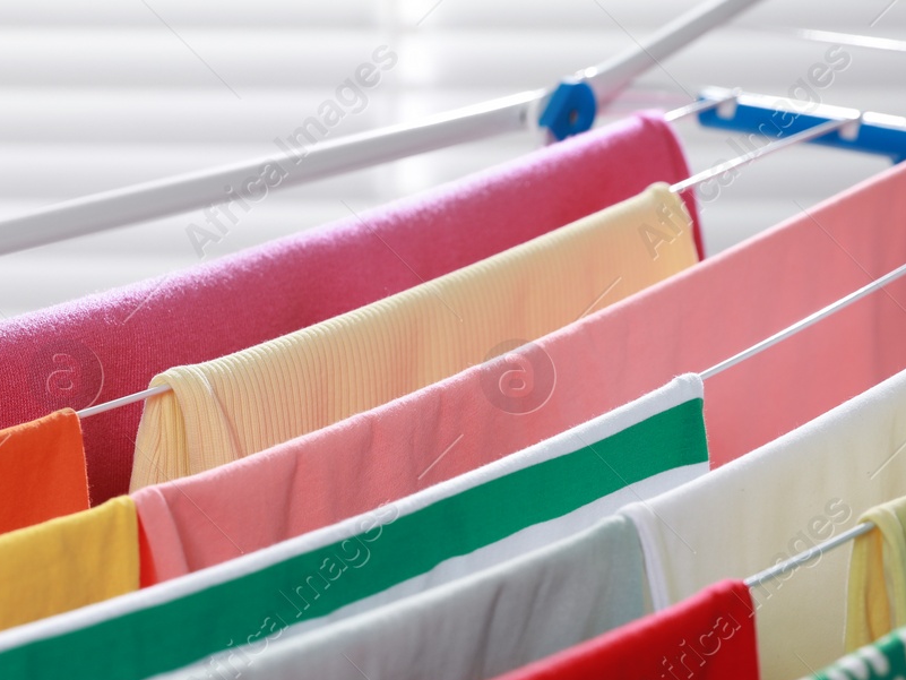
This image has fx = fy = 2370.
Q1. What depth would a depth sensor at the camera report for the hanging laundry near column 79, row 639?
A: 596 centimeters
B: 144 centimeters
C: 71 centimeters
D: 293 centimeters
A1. C

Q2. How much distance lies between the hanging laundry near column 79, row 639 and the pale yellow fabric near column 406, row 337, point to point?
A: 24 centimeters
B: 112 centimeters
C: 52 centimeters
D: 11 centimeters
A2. A

